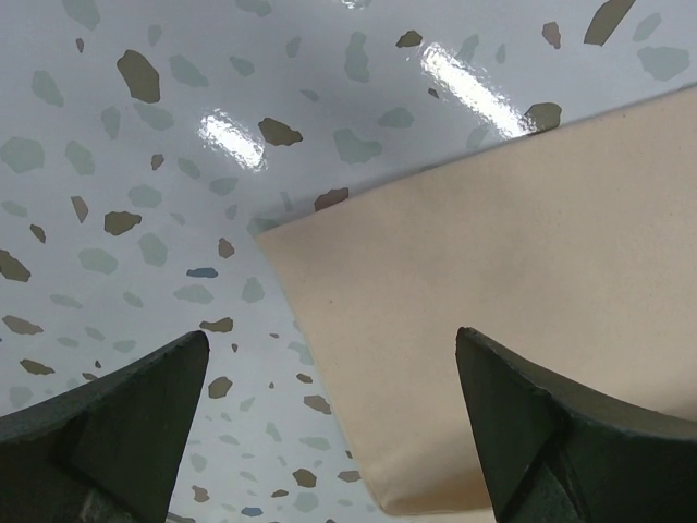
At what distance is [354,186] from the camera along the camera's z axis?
200 mm

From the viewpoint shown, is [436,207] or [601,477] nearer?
[601,477]

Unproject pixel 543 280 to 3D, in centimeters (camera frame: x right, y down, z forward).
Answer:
(9.9, 0.8, 22.3)

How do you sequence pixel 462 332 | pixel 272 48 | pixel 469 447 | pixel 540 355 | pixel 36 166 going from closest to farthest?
pixel 462 332 → pixel 272 48 → pixel 36 166 → pixel 540 355 → pixel 469 447

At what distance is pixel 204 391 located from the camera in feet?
0.85

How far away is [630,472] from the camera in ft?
0.19

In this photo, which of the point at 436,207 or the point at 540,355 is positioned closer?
the point at 436,207

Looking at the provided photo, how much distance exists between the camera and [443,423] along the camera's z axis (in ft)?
0.89

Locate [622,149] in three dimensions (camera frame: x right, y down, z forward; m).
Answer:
(0.122, -0.053, 0.192)

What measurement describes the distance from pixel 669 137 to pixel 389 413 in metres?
0.21

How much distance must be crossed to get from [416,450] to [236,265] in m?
0.17

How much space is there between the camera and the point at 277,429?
0.28m

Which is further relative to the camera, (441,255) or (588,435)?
(441,255)

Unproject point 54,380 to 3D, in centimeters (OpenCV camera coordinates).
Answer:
(-18.4, 7.1, 25.6)

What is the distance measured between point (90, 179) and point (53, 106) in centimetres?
3.3

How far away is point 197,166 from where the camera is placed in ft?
0.64

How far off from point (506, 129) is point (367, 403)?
17.5cm

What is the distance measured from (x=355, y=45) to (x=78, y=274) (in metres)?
0.18

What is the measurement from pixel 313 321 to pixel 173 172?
0.340ft

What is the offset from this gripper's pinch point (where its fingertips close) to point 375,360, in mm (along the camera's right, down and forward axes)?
(20, 31, 99)

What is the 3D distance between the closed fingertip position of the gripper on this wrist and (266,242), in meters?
0.08

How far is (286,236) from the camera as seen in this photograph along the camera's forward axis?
0.21 m

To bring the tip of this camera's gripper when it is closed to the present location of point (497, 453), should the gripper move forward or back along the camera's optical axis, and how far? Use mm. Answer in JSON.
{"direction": "back", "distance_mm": 39}

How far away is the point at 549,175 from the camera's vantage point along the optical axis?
0.20 meters

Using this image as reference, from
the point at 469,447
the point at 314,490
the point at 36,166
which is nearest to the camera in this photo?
the point at 36,166

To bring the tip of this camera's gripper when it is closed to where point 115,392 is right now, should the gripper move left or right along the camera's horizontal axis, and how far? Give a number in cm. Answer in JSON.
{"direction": "left", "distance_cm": 4.3}

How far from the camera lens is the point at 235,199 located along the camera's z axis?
7.99 inches
